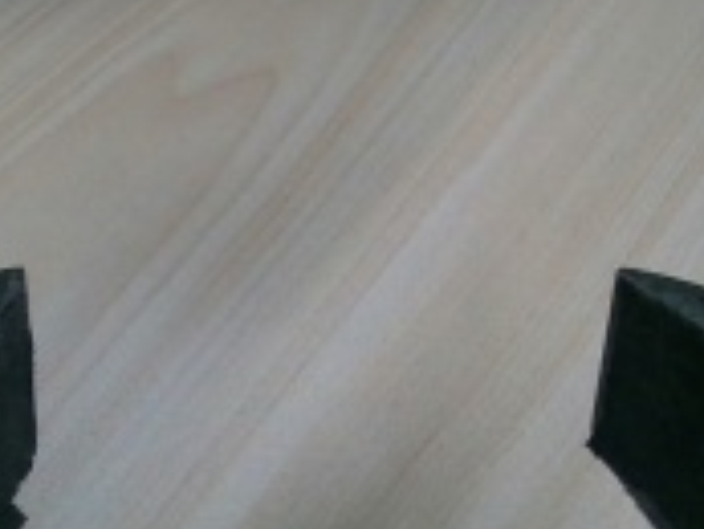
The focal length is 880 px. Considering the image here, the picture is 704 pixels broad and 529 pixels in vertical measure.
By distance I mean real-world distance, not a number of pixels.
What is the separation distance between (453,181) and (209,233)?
5.2 centimetres

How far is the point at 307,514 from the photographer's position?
0.149 meters

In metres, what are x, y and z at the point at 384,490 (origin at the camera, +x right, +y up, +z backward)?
(0.005, -0.039, -0.153)

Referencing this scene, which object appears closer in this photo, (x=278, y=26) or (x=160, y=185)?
(x=160, y=185)

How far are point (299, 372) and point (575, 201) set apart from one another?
0.227 ft

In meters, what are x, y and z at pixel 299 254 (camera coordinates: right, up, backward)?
(-0.011, 0.002, -0.176)

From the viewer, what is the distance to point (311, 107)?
0.641ft

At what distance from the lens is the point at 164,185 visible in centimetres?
18.1

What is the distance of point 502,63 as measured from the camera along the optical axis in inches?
8.17

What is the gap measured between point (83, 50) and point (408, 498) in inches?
4.86

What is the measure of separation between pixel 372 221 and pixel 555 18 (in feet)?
0.245

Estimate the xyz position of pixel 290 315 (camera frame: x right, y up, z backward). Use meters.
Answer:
(-0.012, -0.010, -0.168)

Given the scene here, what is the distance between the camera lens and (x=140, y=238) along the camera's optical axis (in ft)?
0.571

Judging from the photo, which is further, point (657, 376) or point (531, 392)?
point (531, 392)

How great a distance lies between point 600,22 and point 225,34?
3.47 inches

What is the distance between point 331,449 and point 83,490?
44 millimetres

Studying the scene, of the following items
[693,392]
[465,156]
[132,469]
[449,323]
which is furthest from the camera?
[465,156]

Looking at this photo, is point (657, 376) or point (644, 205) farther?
point (644, 205)

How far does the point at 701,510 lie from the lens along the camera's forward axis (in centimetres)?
9.1

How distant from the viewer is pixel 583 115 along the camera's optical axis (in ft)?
0.658

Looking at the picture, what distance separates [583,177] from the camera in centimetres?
19.2

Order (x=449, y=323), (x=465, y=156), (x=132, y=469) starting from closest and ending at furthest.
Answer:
1. (x=132, y=469)
2. (x=449, y=323)
3. (x=465, y=156)

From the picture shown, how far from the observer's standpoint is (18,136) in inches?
7.25
